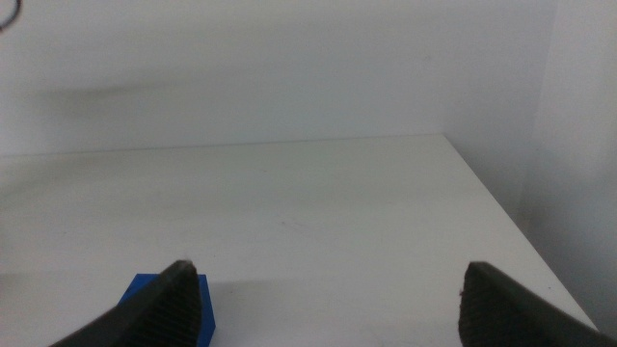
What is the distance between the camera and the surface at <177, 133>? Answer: 65.4 cm
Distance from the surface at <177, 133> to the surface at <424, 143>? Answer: 36.7 cm
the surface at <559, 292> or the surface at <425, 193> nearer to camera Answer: the surface at <559, 292>
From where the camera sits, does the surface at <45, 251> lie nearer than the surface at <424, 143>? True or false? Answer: true
